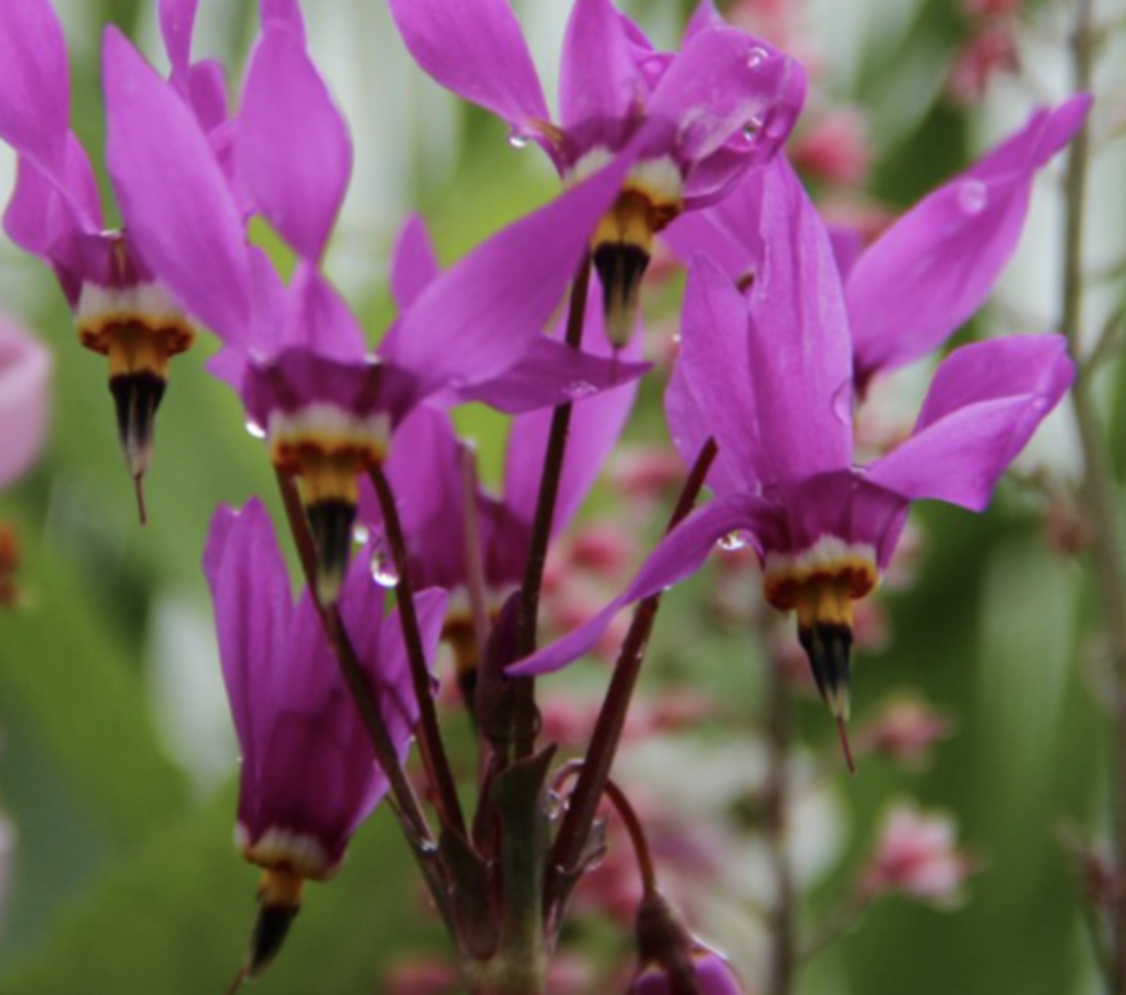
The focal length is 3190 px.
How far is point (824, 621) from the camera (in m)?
0.182
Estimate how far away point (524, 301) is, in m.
0.171
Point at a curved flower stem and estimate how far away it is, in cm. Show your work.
Pixel: (542, 532)
Endpoints: (518, 759), (585, 253)
Apparent span = sqrt((585 - 518)**2 + (759 - 253)**2) = 510 px
Real span ~ 2.8 cm
Distance from the camera = focal length * real span / apparent span = 3190 * 2.8 / 510 = 17.5 cm
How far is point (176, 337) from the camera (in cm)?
18.7
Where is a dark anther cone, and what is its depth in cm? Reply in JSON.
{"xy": [138, 416], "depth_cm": 18.4}
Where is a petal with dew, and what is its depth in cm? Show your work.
Pixel: (800, 339)
Endpoints: (780, 160), (804, 474)
Apparent span = sqrt((804 - 780)**2 + (474 - 160)**2) = 315 px
Real span ~ 1.8 cm
Distance from the camera = focal length * real span / apparent span = 3190 * 1.8 / 315 = 18.2 cm
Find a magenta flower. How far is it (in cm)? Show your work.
Pixel: (309, 315)
Endpoints: (106, 76), (548, 404)
Apparent span = sqrt((548 - 106)**2 + (404 - 76)**2) = 550 px
Real span ~ 3.0 cm
Distance from the camera = focal length * real span / apparent span = 3190 * 3.0 / 550 = 17.4 cm
